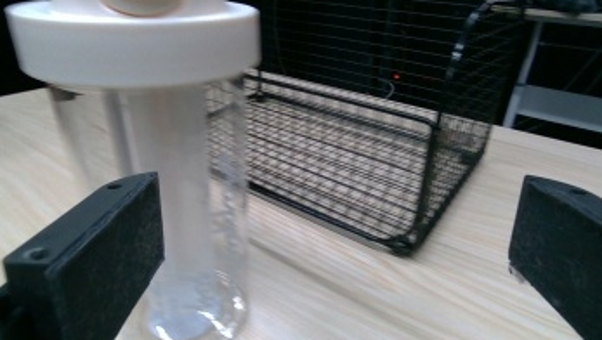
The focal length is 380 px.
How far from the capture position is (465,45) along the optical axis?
0.213 m

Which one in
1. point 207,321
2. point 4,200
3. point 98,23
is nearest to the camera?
point 98,23

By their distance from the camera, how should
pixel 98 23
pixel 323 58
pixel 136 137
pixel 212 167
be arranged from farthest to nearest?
pixel 323 58
pixel 212 167
pixel 136 137
pixel 98 23

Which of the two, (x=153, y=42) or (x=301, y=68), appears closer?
(x=153, y=42)

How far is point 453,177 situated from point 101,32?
31.3 centimetres

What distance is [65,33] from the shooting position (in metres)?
0.107

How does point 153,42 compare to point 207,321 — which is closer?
point 153,42

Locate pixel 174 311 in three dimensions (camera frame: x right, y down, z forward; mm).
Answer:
(-58, 64, 173)

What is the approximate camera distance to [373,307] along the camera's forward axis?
229 millimetres

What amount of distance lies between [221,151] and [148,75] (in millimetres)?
45

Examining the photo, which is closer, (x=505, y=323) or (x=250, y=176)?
(x=505, y=323)

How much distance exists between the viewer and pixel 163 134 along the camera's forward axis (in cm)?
13.1

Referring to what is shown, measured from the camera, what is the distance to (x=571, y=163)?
0.414 m

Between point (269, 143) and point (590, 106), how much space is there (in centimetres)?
183.5

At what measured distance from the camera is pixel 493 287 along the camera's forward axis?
0.248m

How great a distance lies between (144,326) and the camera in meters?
0.179

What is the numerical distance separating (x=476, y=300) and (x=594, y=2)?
145.0 centimetres

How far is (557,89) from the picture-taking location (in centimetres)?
175.1

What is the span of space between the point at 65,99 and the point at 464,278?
24.8cm

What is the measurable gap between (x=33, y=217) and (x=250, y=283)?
0.605 ft

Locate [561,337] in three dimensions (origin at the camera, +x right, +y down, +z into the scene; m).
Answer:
(0.147, 0.095, 0.216)

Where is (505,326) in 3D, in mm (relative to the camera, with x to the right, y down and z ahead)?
(119, 91, 221)

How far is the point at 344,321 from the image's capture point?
220 millimetres
